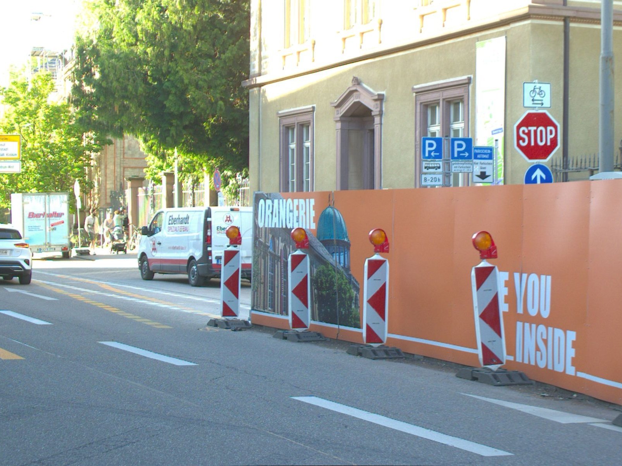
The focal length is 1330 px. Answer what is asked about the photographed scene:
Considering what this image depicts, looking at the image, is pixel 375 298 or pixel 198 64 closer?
pixel 375 298

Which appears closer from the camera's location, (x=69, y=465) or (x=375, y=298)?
(x=69, y=465)

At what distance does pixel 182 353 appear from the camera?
15.4 meters

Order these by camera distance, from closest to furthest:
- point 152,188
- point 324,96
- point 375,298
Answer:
point 375,298 < point 324,96 < point 152,188

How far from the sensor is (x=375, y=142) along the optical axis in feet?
117

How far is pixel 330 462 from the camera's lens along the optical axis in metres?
8.51

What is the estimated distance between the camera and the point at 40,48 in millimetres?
76055

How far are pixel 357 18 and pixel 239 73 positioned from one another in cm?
827

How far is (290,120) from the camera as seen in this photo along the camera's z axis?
39654mm

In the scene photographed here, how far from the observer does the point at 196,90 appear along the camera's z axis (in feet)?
139

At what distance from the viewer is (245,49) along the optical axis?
42.3 m

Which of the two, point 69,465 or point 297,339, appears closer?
point 69,465

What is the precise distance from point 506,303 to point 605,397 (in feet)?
6.59

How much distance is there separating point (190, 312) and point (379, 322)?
25.1 feet

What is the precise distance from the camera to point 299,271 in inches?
713

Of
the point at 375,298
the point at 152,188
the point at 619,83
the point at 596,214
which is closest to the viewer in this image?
the point at 596,214

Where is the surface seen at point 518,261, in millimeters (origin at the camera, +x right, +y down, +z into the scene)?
(2138, 298, 13721)

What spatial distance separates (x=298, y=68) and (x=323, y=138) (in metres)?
2.49

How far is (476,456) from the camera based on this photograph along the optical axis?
348 inches

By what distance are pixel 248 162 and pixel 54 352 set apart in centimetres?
2979

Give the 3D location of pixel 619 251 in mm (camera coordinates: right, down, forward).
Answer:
(2711, 166, 11698)

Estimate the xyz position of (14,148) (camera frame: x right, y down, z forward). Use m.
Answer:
(-12.95, -3.66, 58.43)

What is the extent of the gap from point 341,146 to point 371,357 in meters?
20.9
